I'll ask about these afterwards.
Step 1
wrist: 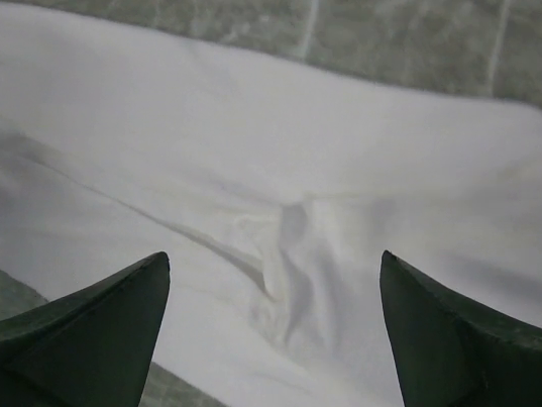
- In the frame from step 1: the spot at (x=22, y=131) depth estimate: 37 cm
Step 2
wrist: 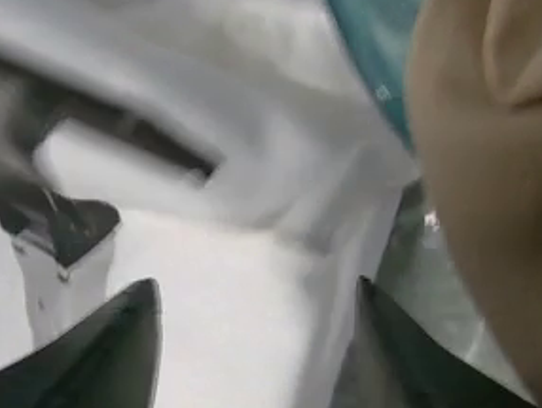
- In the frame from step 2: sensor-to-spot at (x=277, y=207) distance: 18 cm
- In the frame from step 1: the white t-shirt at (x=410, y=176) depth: 23 cm
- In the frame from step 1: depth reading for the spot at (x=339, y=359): 25 cm
